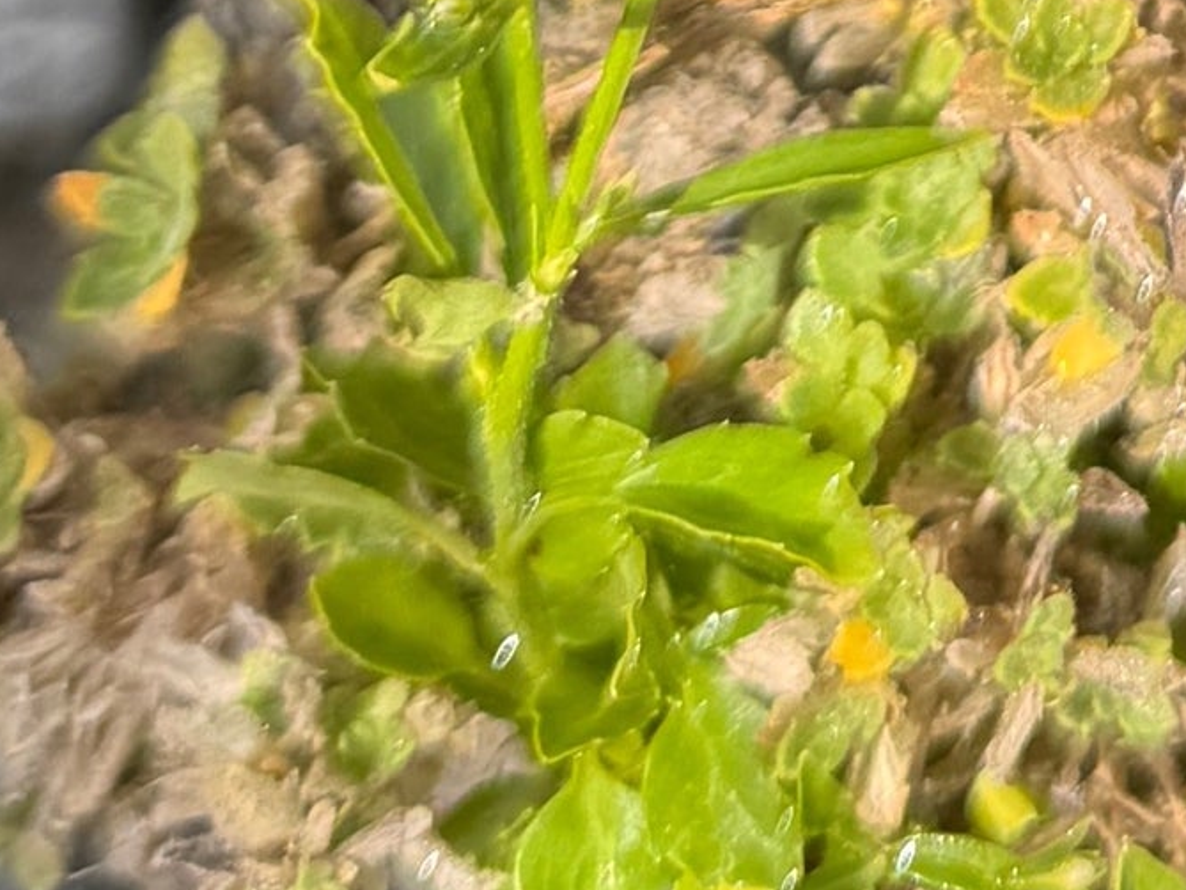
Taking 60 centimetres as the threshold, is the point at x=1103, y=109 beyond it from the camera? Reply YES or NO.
NO
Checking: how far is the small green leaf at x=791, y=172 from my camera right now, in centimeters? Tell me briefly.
I'd say 27.6 centimetres.
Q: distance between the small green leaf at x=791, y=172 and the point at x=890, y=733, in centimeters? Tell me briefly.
Best guess: 5.3 centimetres.
